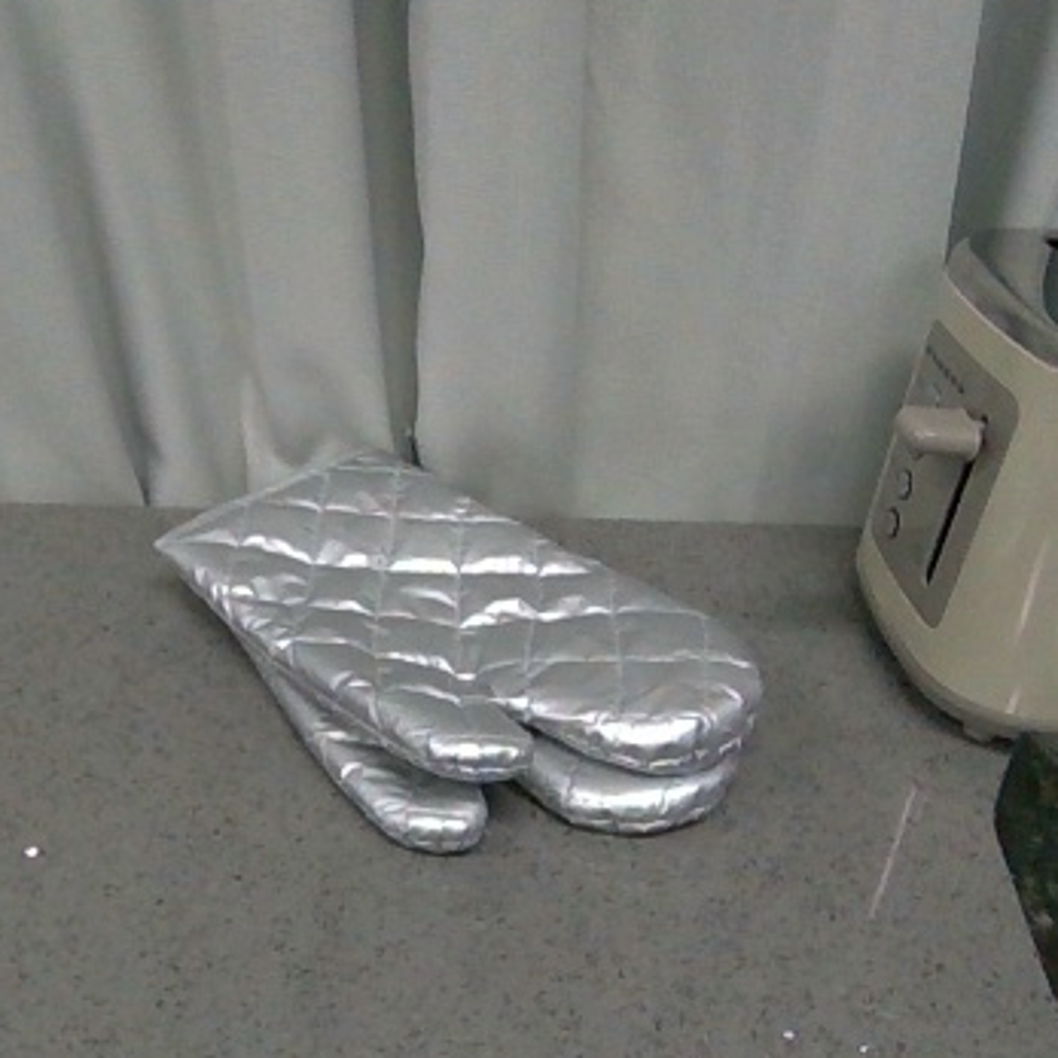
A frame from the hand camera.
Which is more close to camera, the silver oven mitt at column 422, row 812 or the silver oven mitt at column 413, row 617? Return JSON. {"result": "silver oven mitt at column 422, row 812"}
